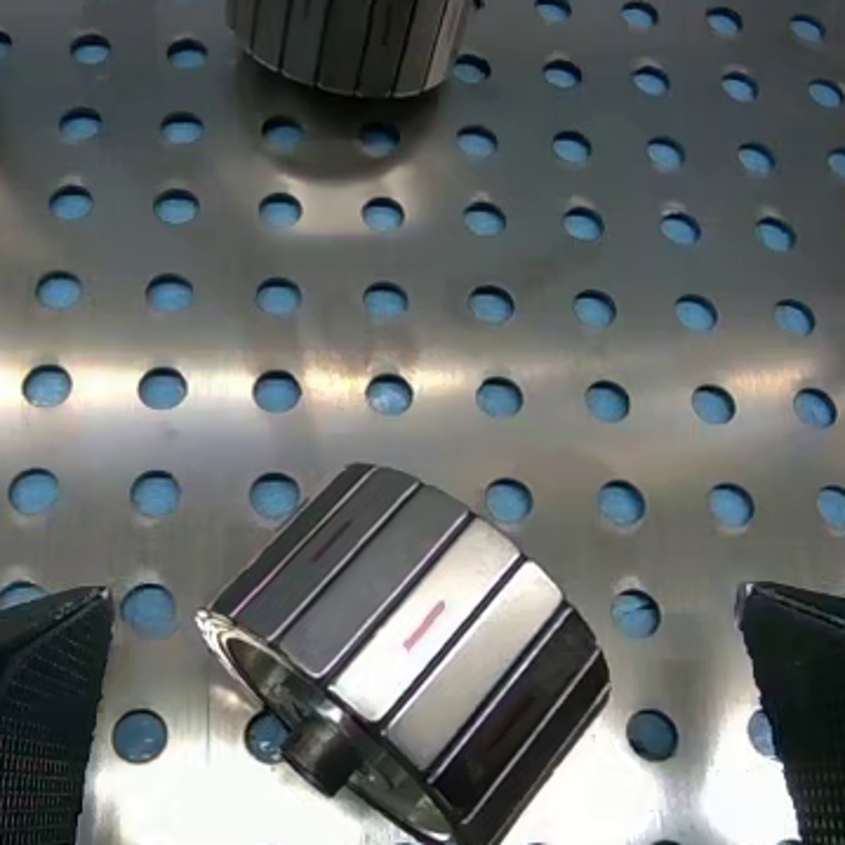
### What depth does the camera see the metal roller at <434, 674> at in millimetres? Just the number.
93

### How wide is the metal roller at <434, 674>, so I know how far to open the claw in millimetres? Just the number.
38

